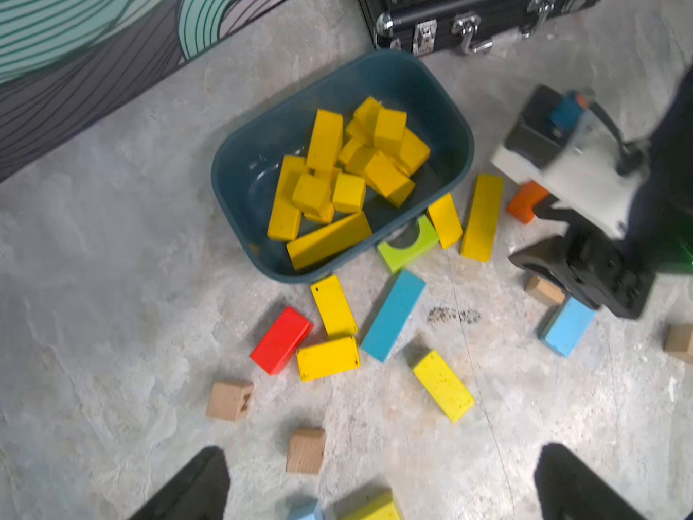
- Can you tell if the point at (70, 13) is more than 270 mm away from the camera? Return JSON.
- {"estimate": true}
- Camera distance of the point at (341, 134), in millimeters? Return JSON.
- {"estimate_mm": 384}
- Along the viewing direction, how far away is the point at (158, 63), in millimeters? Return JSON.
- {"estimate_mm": 455}
